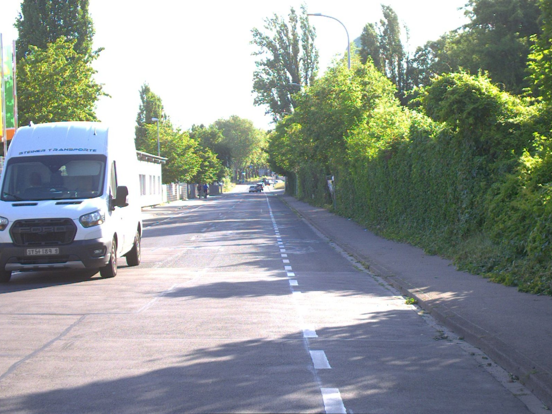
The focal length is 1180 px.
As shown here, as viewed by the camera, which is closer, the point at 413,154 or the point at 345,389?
the point at 345,389

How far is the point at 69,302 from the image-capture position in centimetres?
1608

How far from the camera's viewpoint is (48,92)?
47712 mm

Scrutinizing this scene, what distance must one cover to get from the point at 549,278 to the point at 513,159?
665cm

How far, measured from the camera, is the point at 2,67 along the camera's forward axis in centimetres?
4022

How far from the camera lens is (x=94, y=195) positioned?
21587 millimetres

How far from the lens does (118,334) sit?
1256 centimetres

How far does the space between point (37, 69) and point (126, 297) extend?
31056 millimetres

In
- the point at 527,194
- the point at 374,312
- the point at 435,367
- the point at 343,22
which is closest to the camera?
the point at 435,367

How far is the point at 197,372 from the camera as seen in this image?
32.7ft

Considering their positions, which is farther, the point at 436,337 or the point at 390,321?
the point at 390,321

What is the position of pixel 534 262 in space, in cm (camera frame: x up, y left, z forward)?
(-83, -388, 1779)

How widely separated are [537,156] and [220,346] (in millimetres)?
12085

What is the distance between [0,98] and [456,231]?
20.8 meters

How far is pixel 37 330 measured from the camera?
43.0ft

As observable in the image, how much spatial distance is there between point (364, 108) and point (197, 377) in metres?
39.7

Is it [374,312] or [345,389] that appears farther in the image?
[374,312]

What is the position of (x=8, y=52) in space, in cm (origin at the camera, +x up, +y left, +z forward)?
(553, 961, 4246)

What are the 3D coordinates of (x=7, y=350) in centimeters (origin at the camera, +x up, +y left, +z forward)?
(-139, 262, 1151)

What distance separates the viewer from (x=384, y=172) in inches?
1499

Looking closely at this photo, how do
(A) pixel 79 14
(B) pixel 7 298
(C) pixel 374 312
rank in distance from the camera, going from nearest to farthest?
1. (C) pixel 374 312
2. (B) pixel 7 298
3. (A) pixel 79 14

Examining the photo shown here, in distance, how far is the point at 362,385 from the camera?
9.27 metres

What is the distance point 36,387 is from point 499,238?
1258 cm
